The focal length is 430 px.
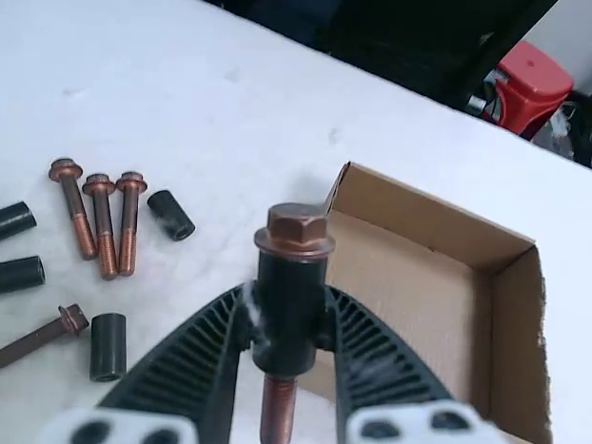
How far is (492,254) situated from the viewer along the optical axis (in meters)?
0.369

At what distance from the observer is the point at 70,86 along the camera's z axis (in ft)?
1.207

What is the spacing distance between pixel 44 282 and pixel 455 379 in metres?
0.289

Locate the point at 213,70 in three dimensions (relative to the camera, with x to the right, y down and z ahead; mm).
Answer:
(-82, -150, 430)

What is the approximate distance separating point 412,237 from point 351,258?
0.065 m

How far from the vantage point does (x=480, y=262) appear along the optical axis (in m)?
0.380

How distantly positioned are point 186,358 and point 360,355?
39 mm

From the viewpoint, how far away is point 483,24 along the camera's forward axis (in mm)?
732

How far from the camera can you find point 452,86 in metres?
0.854

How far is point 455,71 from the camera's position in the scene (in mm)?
832

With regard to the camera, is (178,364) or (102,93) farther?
(102,93)

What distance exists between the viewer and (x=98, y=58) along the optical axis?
15.54 inches

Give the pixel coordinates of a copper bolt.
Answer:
[295,228]

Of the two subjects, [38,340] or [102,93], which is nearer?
[38,340]

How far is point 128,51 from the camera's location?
16.13 inches

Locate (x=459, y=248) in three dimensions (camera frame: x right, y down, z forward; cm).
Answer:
(14.4, 2.3, 37.5)

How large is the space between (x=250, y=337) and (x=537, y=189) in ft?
1.509
